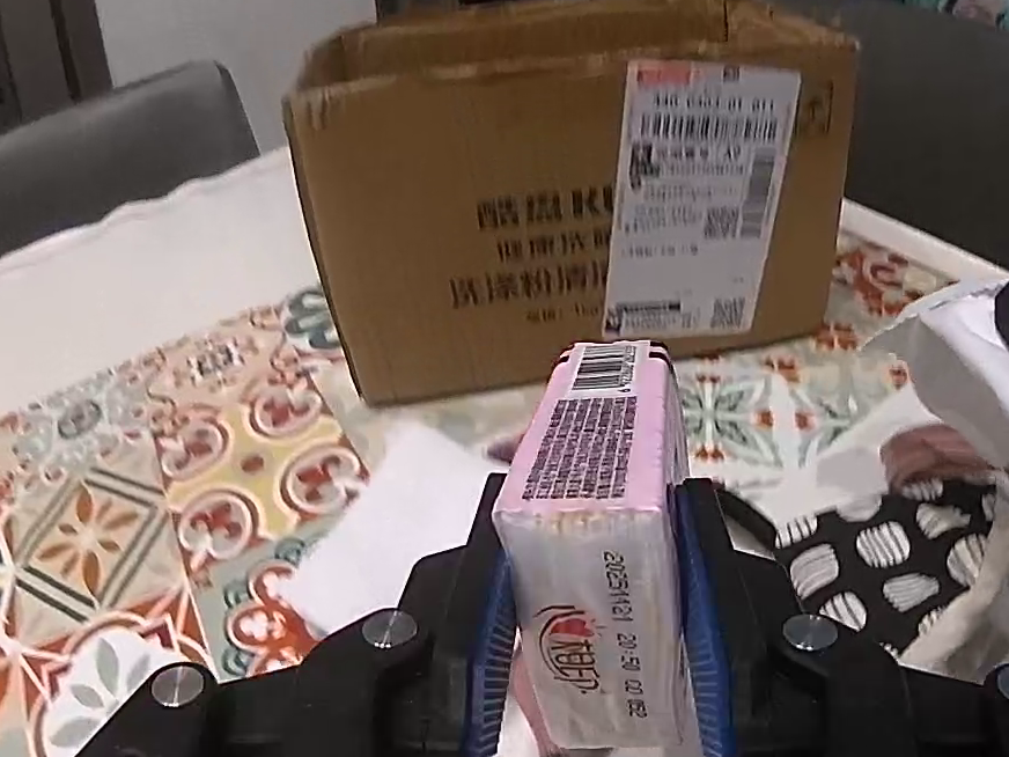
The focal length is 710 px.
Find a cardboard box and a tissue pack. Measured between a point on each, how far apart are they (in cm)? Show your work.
Cardboard box: at (455, 145), depth ~ 25.6 cm
Tissue pack: at (583, 505), depth ~ 9.3 cm
Offset in the image plane ~ 10.3 cm
Depth offset = 25.6 - 9.3 = 16.3 cm
Total distance = sqrt(offset in the image plane**2 + depth offset**2) = sqrt(10.3**2 + 16.3**2) = 19.3 cm
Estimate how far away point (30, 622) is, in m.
0.207
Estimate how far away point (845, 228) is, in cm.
45.3
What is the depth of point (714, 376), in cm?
33.2
